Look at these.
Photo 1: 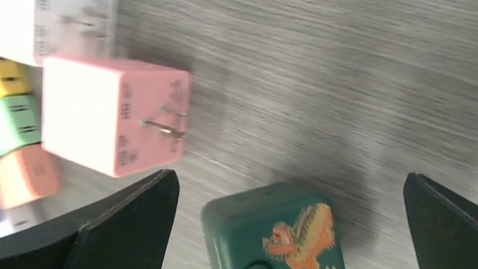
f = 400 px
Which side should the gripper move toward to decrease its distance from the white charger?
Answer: Left.
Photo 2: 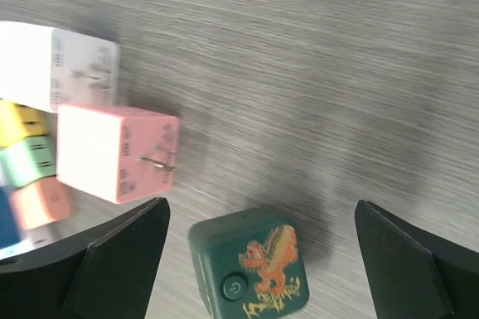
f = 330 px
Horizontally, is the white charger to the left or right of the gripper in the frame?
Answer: Left.
